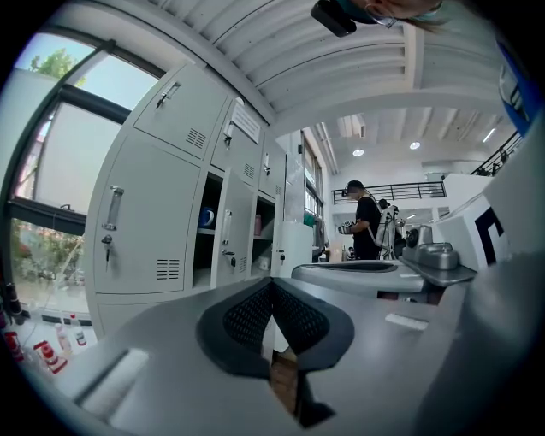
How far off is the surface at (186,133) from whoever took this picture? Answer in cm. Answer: 35.6 cm
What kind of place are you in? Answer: A bright indoor workspace with a high white ceiling
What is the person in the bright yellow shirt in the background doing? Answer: The person there is wearing black, not yellow, and is standing holding something.
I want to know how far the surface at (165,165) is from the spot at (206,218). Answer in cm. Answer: 25.0 cm
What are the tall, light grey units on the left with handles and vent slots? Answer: Metal lockers or cabinets
